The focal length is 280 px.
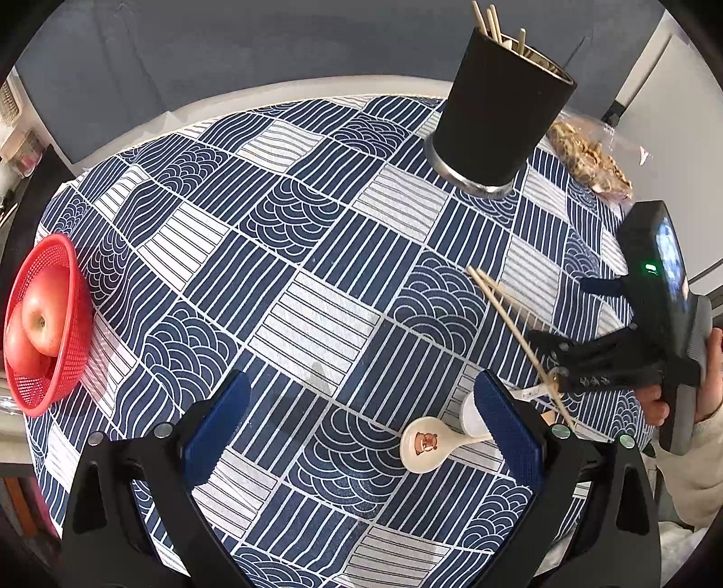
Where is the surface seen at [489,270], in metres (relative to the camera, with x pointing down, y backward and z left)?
(-0.021, -0.235, -0.117)

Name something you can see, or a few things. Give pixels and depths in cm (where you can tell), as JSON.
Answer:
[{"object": "red basket", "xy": [45, 326]}, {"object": "bear-print spoon", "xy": [423, 446], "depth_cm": 17.5}, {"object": "white spoon", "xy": [470, 414]}, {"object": "black holder", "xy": [493, 118], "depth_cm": 18.7}, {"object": "blue patterned tablecloth", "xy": [316, 253], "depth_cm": 22.3}]

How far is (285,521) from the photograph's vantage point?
147 mm

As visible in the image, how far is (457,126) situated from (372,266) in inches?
6.39

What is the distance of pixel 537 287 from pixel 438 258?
0.111m

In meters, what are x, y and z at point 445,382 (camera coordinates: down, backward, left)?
(0.067, -0.198, -0.064)

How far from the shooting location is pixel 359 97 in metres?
0.310

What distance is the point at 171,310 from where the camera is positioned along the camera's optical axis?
7.56 inches

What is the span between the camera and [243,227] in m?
0.224

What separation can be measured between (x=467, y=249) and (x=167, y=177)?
328 mm

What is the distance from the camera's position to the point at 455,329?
213 millimetres

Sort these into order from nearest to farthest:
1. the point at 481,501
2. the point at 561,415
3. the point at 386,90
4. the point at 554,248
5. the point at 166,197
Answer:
the point at 481,501 → the point at 561,415 → the point at 166,197 → the point at 554,248 → the point at 386,90

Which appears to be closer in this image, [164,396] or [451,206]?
[164,396]

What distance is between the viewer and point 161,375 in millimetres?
173

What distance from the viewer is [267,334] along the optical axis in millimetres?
196

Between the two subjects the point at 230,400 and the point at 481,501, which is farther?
the point at 481,501

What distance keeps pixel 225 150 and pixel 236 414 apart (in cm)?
28.3

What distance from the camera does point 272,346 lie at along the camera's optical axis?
0.194 meters
